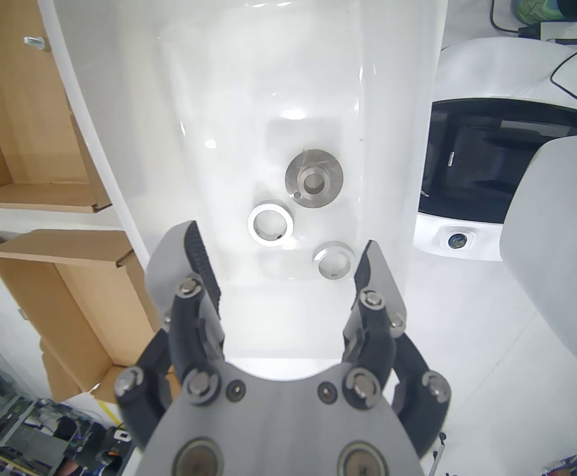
Question: Measure how far the flanged hub at pixel (313, 178) and pixel (487, 401) are from each other. In centimetres, please. Roughly is fine.
Answer: 232 centimetres.

Question: How far into the scene is pixel (336, 24), counting from the camera, in centimetres? Roughly is fine.
Answer: 16 centimetres.

Question: Estimate the camera's range to the flanged hub at pixel (313, 178). In centimetres, please. Roughly is fine.
Answer: 21 centimetres.

Question: How far is pixel (258, 164) from pixel (336, 24), in centimetres? Roughly is fine.
Answer: 13 centimetres.

Question: Say the depth of pixel (258, 164). In centimetres, please. Roughly is fine.
Answer: 22 centimetres.

